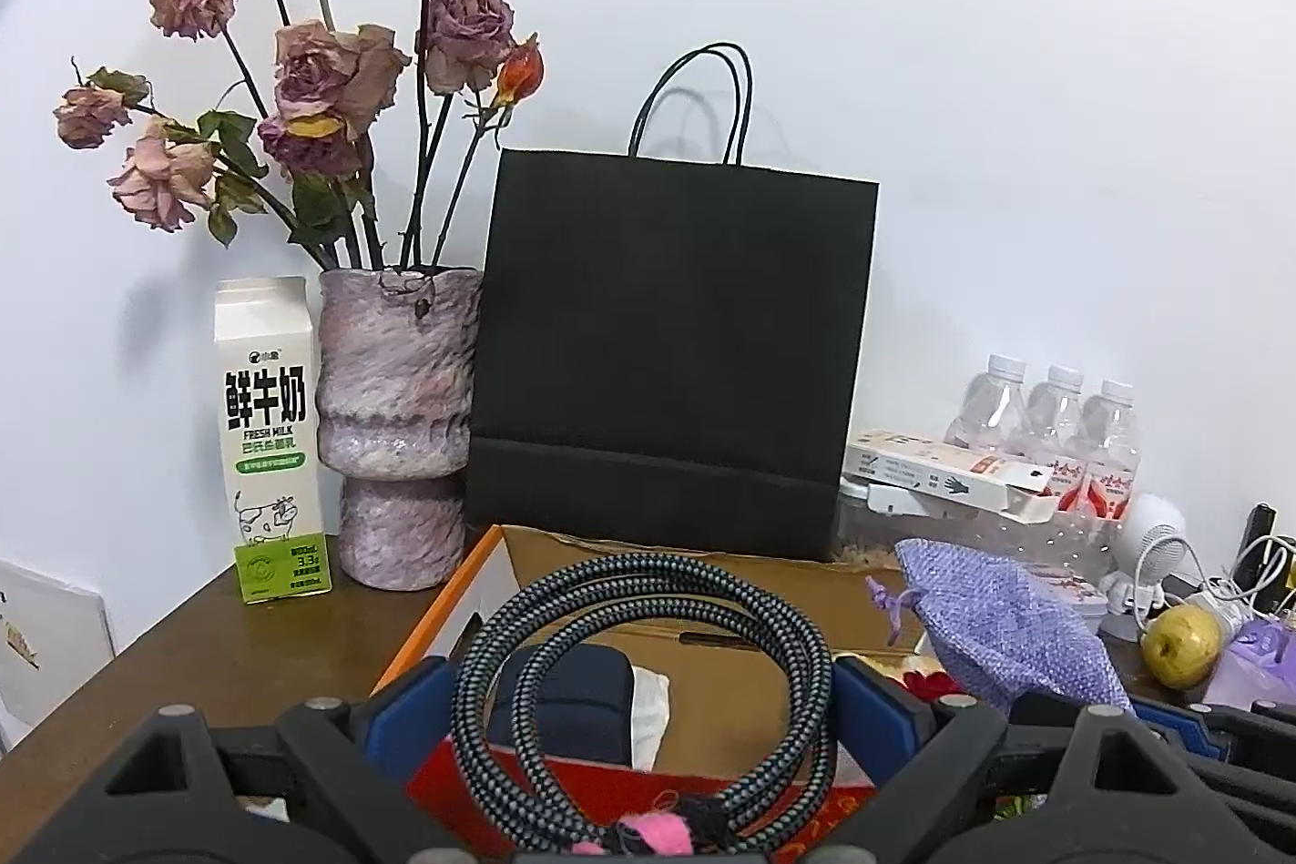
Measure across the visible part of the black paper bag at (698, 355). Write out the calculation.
Actual size ≈ 24.7 cm
Opposite edges: (479, 330), (856, 373)
Size in the image = √((856 − 479)² + (373 − 330)²) = 379 px
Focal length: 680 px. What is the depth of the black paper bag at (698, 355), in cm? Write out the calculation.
Distance = focal length × actual size ÷ size in the image = 680 × 24.7 ÷ 379 = 44.3 cm
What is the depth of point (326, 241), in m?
0.408
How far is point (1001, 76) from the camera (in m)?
0.435
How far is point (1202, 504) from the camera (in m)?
0.533
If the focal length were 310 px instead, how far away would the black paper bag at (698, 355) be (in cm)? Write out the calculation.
Distance = focal length × actual size ÷ size in the image = 310 × 24.7 ÷ 379 = 20.2 cm
